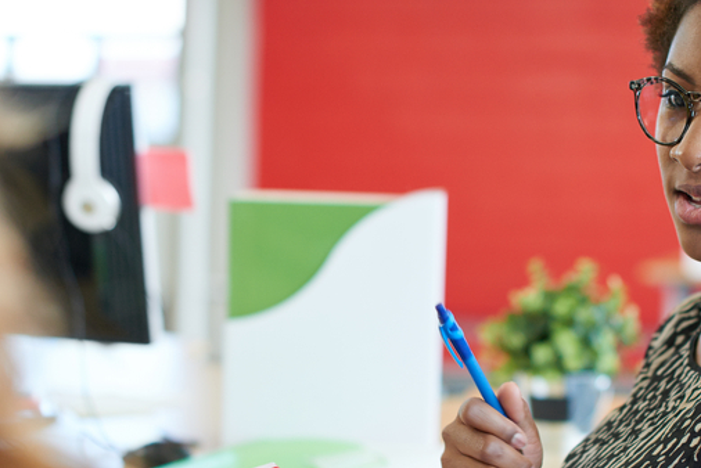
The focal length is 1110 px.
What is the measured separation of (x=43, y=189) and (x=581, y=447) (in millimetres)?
846

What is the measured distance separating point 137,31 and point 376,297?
15.9ft

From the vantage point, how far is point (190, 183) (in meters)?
2.28

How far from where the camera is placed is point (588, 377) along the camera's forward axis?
1718 mm

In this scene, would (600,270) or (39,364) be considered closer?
(39,364)

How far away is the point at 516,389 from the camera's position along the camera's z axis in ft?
3.27

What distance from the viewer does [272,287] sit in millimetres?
1664

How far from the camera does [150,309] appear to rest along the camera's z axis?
63.5 inches

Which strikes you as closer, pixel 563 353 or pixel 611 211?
pixel 563 353

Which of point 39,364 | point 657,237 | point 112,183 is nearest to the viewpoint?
point 39,364

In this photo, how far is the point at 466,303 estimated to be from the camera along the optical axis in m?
5.96

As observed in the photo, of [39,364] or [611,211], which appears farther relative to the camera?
[611,211]

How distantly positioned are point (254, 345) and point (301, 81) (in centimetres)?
469

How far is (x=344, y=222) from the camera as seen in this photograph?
1.64m

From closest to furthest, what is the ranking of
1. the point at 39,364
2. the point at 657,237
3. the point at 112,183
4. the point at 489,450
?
the point at 39,364
the point at 489,450
the point at 112,183
the point at 657,237

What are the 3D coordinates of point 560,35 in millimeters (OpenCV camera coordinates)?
(1091, -1028, 5798)

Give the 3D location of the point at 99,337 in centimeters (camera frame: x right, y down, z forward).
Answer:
(-37, 15, 163)

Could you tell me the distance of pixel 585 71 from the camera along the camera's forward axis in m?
5.78

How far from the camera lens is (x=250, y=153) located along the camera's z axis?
6.34 metres

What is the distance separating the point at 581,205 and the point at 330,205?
169 inches

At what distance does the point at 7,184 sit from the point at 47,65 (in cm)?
498

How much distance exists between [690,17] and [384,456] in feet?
2.26

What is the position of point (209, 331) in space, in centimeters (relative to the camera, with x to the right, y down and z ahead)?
(-77, 54, 611)
